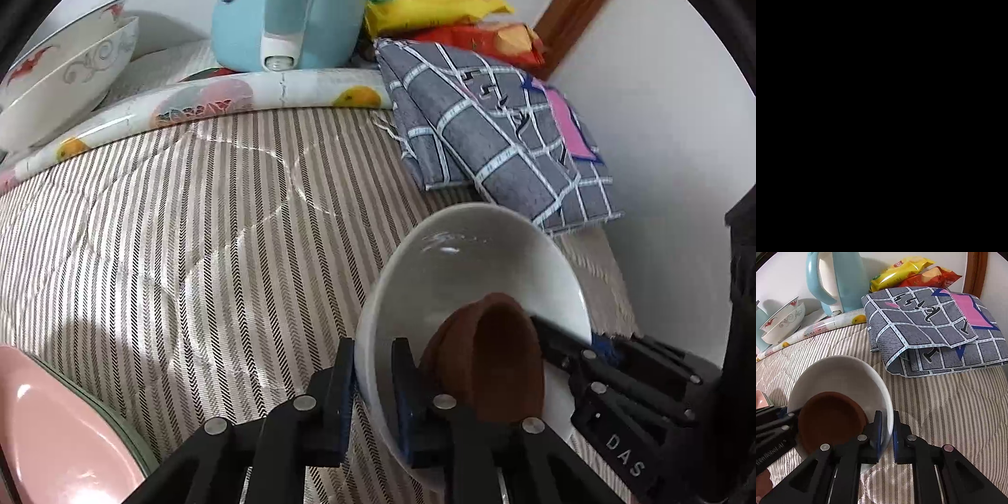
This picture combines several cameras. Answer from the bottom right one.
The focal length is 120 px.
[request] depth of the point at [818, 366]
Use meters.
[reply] about 0.126 meters
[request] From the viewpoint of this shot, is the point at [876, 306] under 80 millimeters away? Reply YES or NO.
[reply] NO
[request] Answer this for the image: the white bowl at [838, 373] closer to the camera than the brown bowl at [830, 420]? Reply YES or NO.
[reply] NO
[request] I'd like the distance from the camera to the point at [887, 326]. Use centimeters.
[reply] about 13.6 centimeters
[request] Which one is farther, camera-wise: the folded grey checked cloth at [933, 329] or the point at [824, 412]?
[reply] the folded grey checked cloth at [933, 329]
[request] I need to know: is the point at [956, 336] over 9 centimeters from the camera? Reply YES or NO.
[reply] YES
